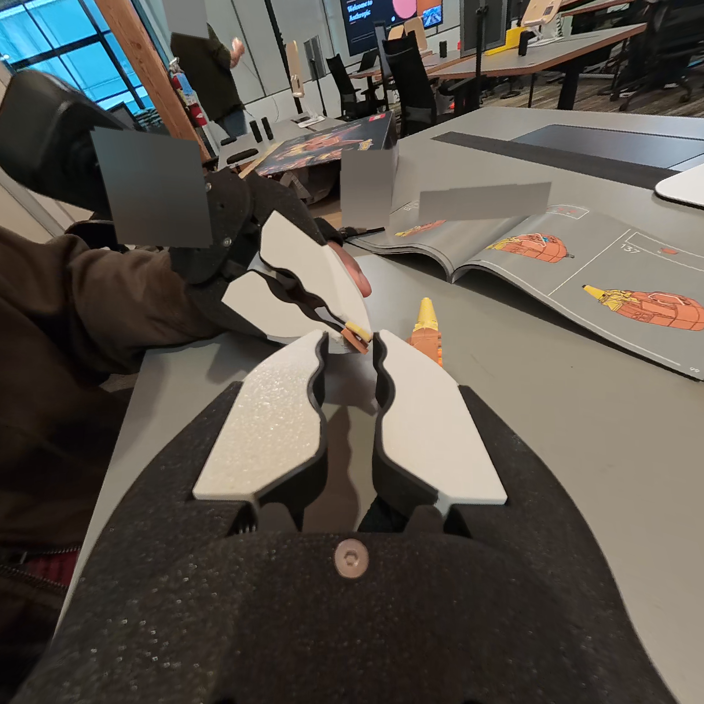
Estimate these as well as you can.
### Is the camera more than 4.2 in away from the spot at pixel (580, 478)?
yep

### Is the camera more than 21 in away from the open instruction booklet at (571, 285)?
nope

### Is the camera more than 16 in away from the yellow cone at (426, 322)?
nope

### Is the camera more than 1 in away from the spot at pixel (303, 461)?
yep

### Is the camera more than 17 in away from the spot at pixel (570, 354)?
nope

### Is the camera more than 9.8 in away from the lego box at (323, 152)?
yep

